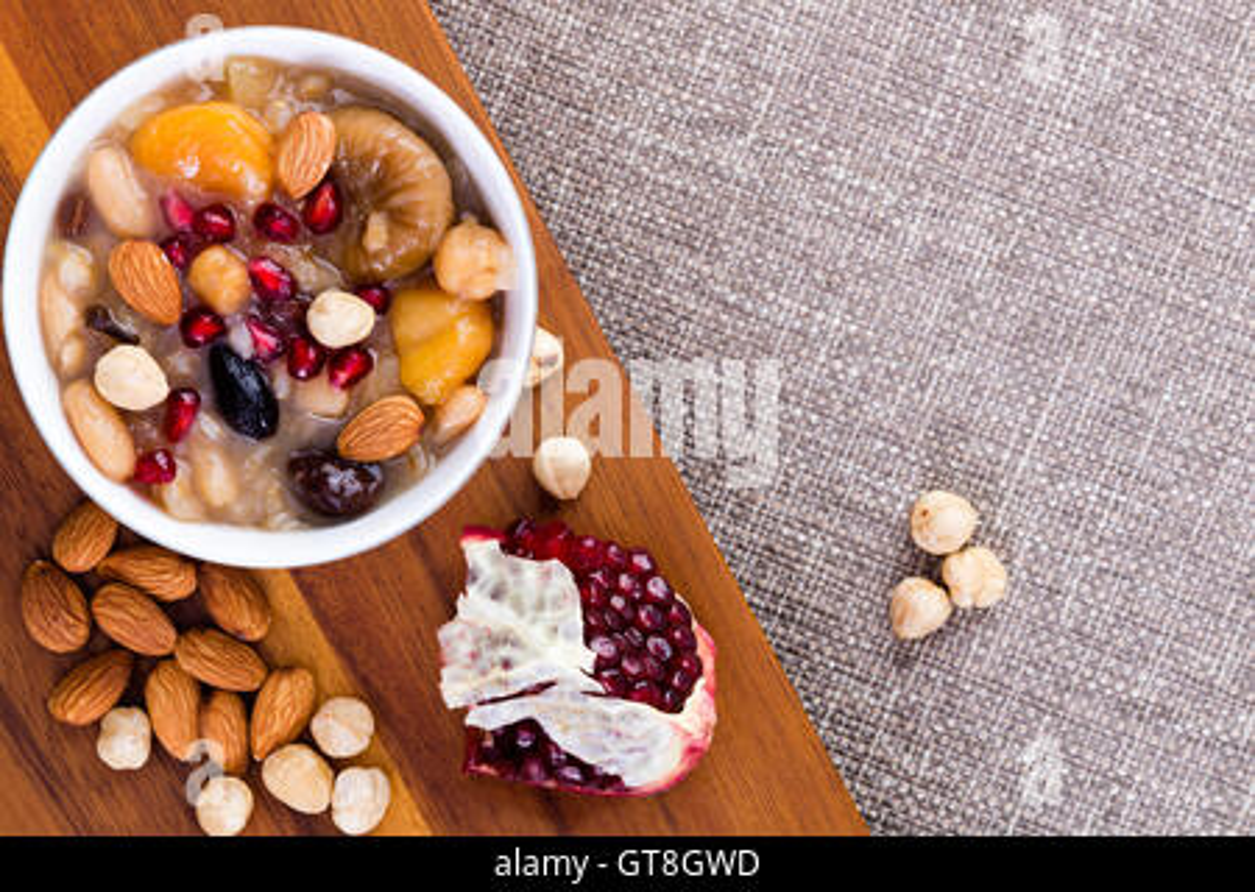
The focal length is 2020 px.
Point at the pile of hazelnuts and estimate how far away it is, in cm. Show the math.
Position in the image: (955, 570)
Endpoints: (924, 636), (963, 500)
Apparent span = sqrt((963 - 924)^2 + (636 - 500)^2) = 141 px
True span: about 4.0 cm
Depth = focal length * true span / apparent span = 2020 * 4.0 / 141 = 57.3 cm
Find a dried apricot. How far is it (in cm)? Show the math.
Position in the image: (207, 149)
Endpoints: (135, 132), (271, 163)
Apparent span = sqrt((271 - 135)^2 + (163 - 132)^2) = 139 px
True span: about 3.0 cm
Depth = focal length * true span / apparent span = 2020 * 3.0 / 139 = 43.6 cm
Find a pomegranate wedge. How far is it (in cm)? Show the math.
Position in the image: (575, 664)
Endpoints: (464, 533), (684, 776)
Apparent span = sqrt((684 - 464)^2 + (776 - 533)^2) = 328 px
True span: about 7.8 cm
Depth = focal length * true span / apparent span = 2020 * 7.8 / 328 = 48.0 cm
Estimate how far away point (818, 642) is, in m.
0.583
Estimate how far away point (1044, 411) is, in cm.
58.7
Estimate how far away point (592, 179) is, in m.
0.589
